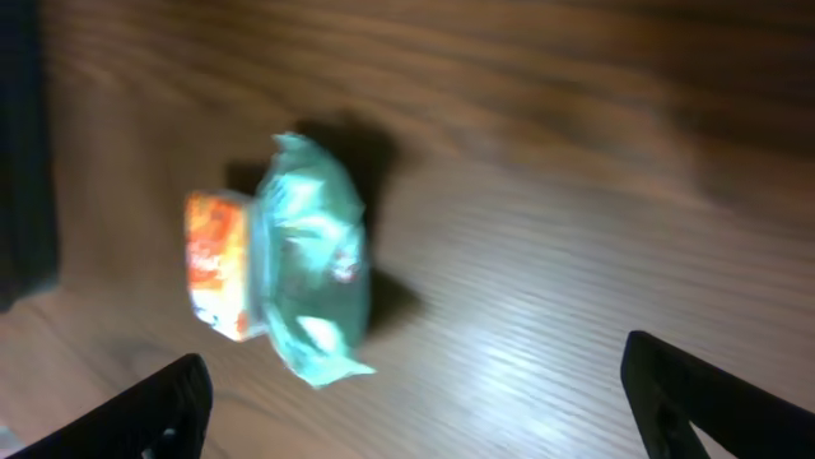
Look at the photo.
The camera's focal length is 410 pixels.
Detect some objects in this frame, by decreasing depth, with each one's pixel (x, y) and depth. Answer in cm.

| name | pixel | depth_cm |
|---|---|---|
| orange and white packet | [217, 226] | 21.1 |
| green wrapped candy | [311, 273] | 18.4 |

